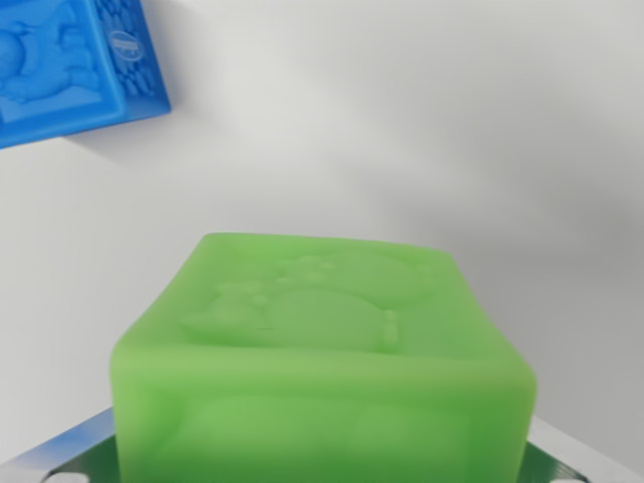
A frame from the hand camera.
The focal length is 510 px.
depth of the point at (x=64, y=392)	10.7 inches.
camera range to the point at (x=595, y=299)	10.2 inches.
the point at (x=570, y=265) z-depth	10.0 inches.
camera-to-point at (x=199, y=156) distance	9.4 inches.
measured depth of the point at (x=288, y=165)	9.5 inches.
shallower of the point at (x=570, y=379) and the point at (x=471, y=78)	The point at (x=471, y=78).
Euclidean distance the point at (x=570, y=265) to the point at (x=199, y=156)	7.4 inches.
